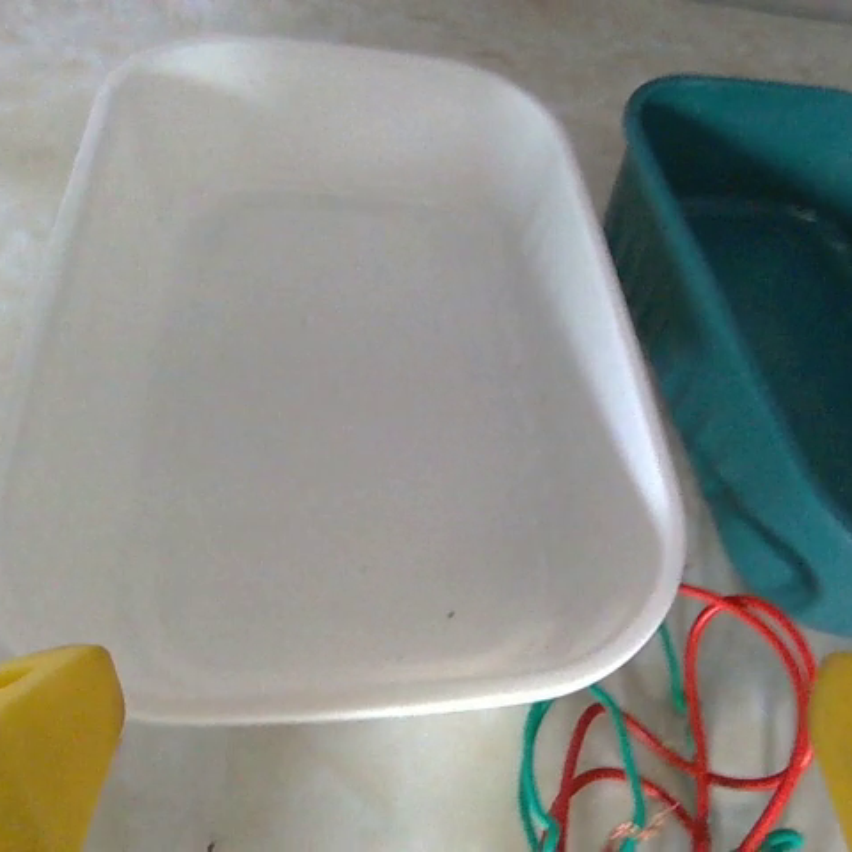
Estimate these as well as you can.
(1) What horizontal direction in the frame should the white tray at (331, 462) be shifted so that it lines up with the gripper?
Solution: right
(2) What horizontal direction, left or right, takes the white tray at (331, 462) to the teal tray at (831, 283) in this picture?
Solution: right
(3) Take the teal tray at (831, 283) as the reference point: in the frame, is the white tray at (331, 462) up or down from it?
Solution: down
